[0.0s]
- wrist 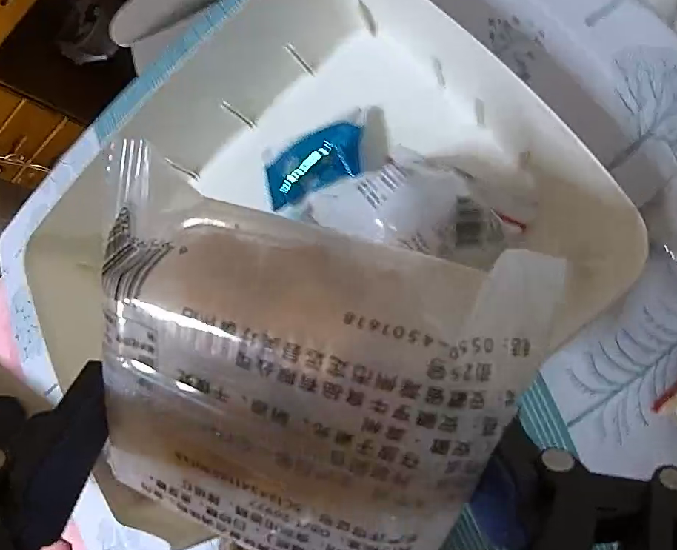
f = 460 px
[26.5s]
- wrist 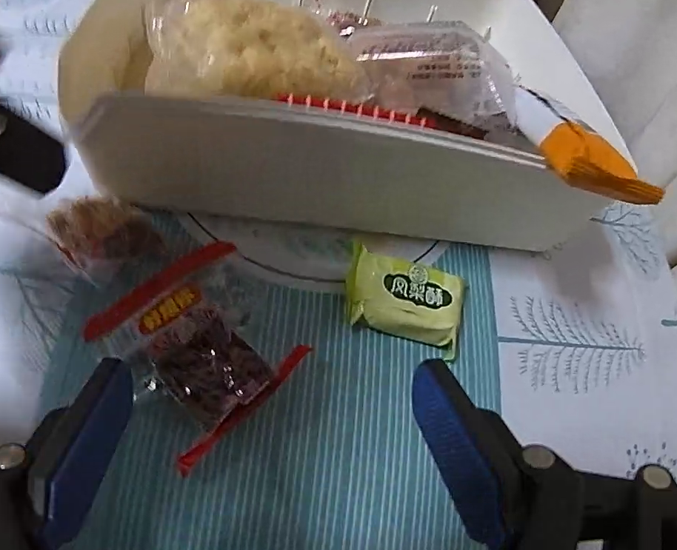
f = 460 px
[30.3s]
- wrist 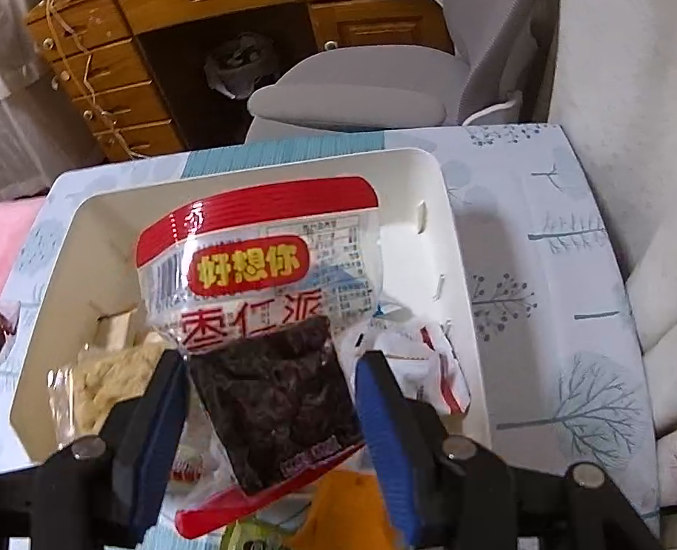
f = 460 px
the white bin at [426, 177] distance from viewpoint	35 cm
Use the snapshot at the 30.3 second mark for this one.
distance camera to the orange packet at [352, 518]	18 cm
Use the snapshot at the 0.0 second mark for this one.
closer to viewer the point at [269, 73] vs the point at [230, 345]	the point at [230, 345]
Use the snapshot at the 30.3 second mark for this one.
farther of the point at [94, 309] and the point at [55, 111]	the point at [55, 111]
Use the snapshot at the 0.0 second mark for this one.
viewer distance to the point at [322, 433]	8 cm
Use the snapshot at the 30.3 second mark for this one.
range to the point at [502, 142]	45 cm
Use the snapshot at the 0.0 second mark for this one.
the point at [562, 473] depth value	8 cm
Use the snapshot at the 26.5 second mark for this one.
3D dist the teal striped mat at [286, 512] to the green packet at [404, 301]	12 cm
